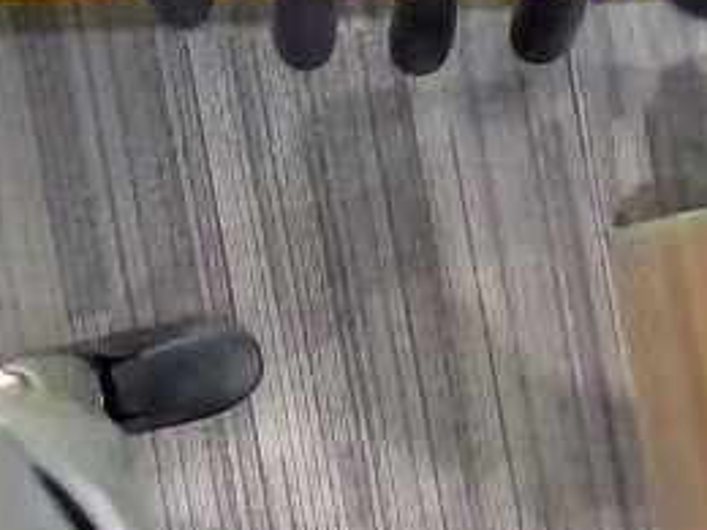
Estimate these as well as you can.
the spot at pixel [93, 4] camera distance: 581 millimetres.
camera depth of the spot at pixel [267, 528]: 567 millimetres.
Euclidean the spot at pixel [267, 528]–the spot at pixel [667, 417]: 327 millimetres.
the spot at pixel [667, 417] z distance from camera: 670 millimetres.
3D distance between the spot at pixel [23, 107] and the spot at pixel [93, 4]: 87 millimetres.
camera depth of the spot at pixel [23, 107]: 560 millimetres.
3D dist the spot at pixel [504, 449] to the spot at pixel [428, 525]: 80 millimetres.
